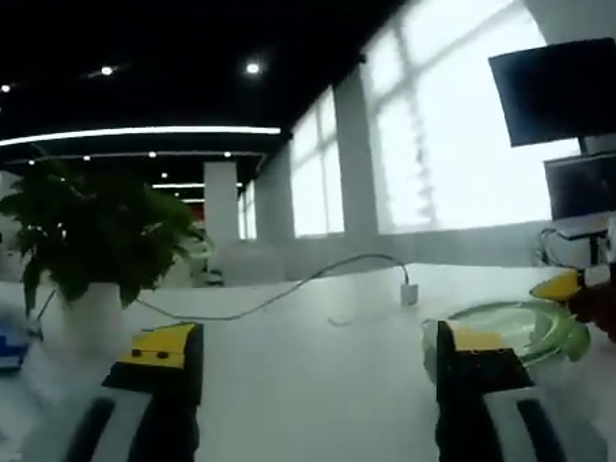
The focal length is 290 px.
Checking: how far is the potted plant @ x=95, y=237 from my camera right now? ~29.2 cm.
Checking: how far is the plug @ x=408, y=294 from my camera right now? ~65.4 cm.
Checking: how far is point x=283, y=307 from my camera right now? ~73.9 cm.
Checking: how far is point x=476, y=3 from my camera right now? ~114.2 cm.
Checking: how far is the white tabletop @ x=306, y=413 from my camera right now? ~25.6 cm.
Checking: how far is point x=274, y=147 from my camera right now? ~527.7 cm.
